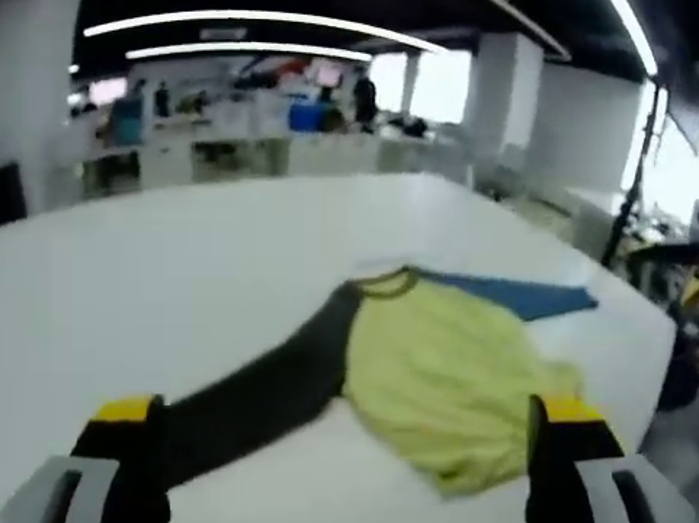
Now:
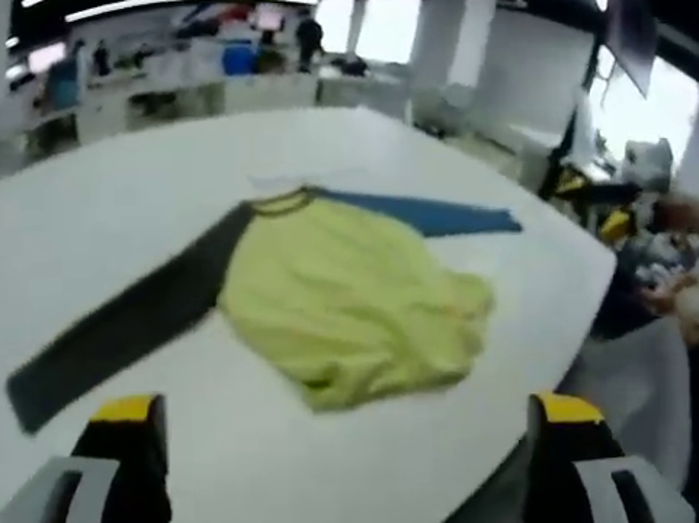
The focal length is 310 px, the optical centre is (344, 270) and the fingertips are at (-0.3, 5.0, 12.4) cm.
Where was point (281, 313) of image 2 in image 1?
[406, 403]
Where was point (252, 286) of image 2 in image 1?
[375, 375]
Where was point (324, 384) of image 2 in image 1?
[455, 474]
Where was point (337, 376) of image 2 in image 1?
[468, 468]
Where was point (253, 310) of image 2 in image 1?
[379, 400]
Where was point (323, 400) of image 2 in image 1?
[453, 488]
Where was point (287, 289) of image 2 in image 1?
[407, 378]
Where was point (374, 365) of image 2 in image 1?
[499, 456]
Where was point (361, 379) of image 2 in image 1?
[487, 469]
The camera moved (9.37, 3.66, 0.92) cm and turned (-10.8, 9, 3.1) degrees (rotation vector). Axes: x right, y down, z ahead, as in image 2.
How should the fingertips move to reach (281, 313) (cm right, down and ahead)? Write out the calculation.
Same point in image 1: (406, 403)
Lens distortion: too large to triangulate
Depth by eye: about 33.0 cm
Right of the camera: about -6.9 cm
Down from the camera: about 4.7 cm
From the fingertips = (right, down, depth) - fingertips = (-6.9, 4.7, 33.0) - (-0.3, 5.0, 12.4) = (-6.6, -0.3, 20.6) cm
If I closed now, would that point be between the fingertips? no
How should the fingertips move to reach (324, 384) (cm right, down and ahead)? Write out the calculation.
Same point in image 1: (455, 474)
Lens distortion: too large to triangulate
Depth by eye: about 27.4 cm
Right of the camera: about -1.8 cm
Down from the camera: about 10.6 cm
From the fingertips = (right, down, depth) - fingertips = (-1.8, 10.6, 27.4) - (-0.3, 5.0, 12.4) = (-1.5, 5.6, 15.0) cm
If I closed now, would that point be between the fingertips? no
